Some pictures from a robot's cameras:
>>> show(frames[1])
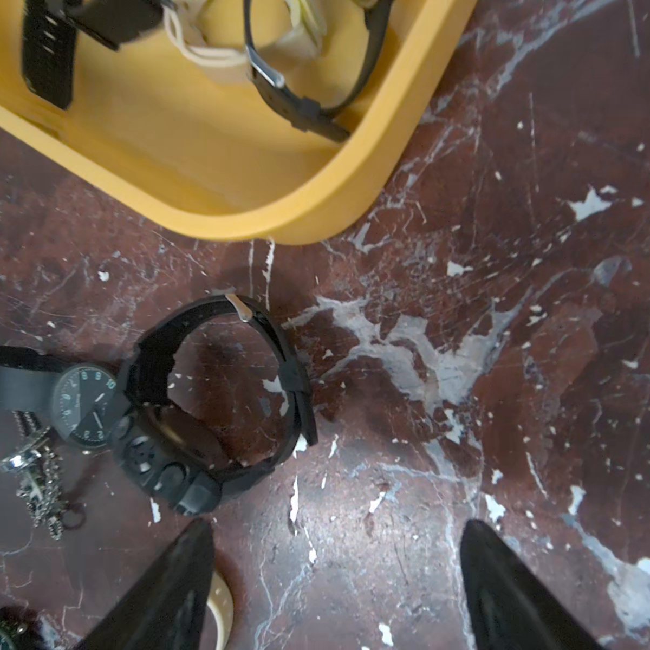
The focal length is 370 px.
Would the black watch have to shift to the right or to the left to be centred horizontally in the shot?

right

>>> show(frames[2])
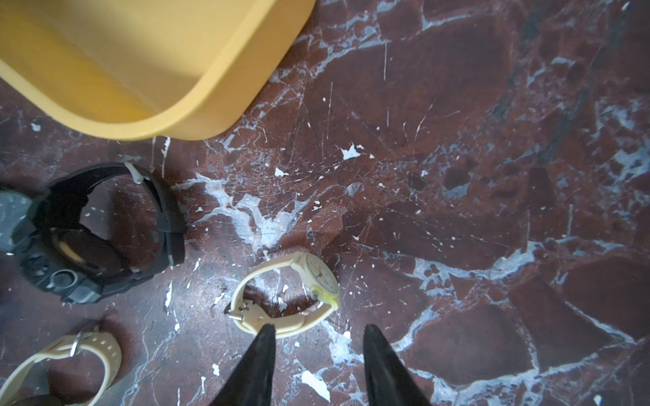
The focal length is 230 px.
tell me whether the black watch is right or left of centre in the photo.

left

